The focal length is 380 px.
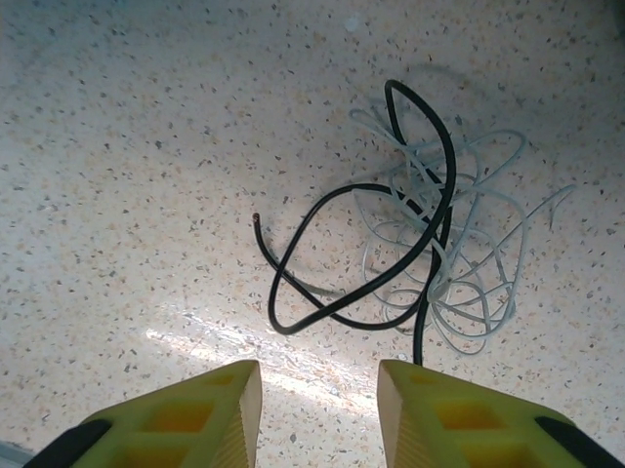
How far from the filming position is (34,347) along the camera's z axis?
0.212 metres

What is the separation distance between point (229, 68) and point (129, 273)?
12.1 cm

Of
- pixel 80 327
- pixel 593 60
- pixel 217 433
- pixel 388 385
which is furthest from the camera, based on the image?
pixel 80 327

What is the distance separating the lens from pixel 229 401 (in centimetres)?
7.0

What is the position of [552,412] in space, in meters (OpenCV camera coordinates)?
(0.041, 0.030, 0.065)

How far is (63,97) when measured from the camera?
19.9 centimetres

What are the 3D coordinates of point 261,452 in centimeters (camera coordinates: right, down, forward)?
(-2.9, 12.0, 21.2)

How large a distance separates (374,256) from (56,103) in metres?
0.186

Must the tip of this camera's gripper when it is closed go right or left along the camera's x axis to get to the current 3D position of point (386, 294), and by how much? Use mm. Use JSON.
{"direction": "right", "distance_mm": 37}

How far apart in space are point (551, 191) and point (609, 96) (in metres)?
0.054

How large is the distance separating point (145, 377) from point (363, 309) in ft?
0.415

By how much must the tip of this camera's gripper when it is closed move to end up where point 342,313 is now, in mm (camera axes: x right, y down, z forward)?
(14, 6, 111)

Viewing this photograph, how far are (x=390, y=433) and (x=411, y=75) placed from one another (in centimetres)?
16.9

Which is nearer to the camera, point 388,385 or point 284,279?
point 388,385

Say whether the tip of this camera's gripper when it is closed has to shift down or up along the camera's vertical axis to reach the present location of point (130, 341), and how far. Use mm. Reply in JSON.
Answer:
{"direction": "down", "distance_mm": 23}

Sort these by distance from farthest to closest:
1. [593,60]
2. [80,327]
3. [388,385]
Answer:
[80,327]
[593,60]
[388,385]

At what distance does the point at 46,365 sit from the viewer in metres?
0.212

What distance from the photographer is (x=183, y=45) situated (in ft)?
0.638

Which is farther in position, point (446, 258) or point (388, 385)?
point (446, 258)

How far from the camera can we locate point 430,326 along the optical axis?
0.203 metres

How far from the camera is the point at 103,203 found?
8.01 inches

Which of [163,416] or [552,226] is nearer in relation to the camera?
[163,416]

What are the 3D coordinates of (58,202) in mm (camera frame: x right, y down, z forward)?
(-138, -19, 204)

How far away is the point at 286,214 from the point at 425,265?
77 mm

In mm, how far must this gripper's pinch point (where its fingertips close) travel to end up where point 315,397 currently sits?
127

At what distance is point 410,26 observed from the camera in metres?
0.189

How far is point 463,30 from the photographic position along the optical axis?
189 millimetres
